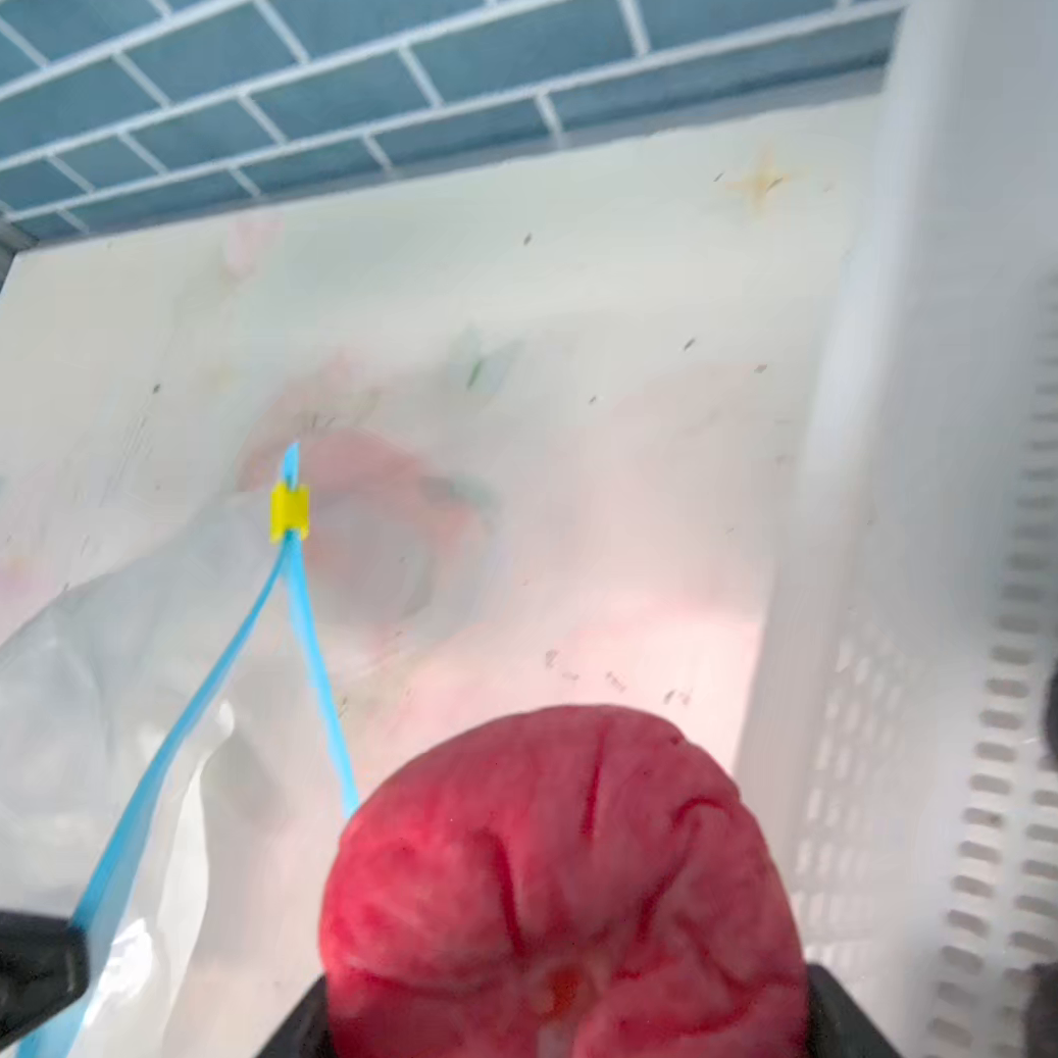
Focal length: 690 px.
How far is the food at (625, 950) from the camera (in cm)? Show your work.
Real span ≈ 5.6 cm
Edges: (322, 954), (799, 948)
Span in pixels = √((799 - 322)² + (954 - 948)²) = 477 px
Distance from the camera = focal length · real span / span in pixels = 690 · 5.6 / 477 = 8.1 cm
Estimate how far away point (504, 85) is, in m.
0.37
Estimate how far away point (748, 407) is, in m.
0.28
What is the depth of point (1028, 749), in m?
0.21
